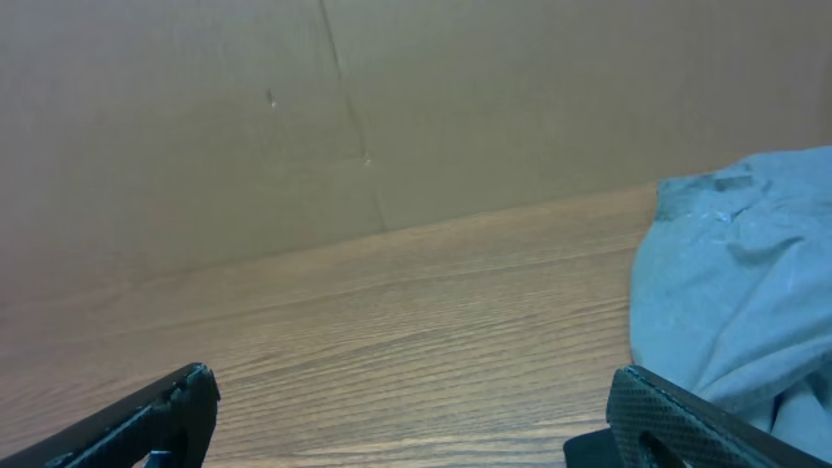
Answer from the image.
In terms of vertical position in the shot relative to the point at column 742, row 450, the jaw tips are further up.
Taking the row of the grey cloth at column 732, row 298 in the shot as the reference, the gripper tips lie below it.
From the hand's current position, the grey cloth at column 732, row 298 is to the right.
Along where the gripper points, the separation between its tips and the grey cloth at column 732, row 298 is 19 cm.
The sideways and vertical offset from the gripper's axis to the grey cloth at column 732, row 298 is 23 cm right and 10 cm down.
